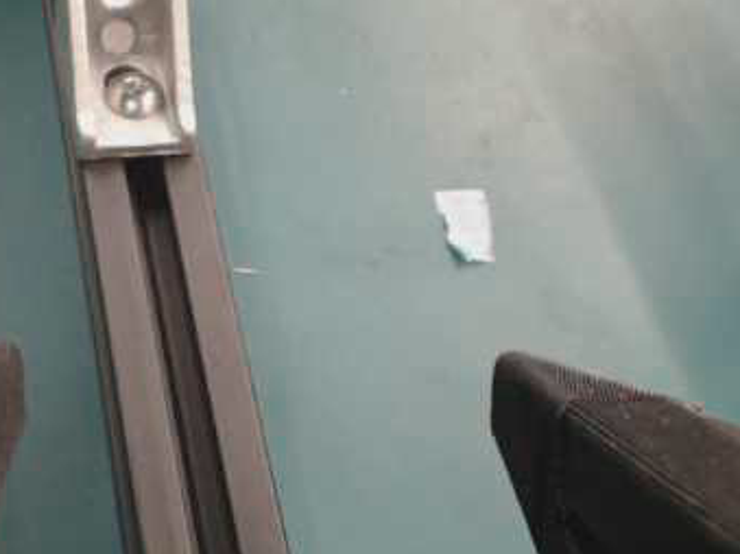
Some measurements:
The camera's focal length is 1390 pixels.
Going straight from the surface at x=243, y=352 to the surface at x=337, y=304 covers 0.059 meters.
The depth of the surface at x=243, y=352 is 0.200 meters.
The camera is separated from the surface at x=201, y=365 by 0.198 meters.
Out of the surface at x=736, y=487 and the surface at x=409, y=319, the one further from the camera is the surface at x=409, y=319.
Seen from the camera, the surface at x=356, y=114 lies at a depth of 0.288 meters.
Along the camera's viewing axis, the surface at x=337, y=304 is 0.257 meters out.
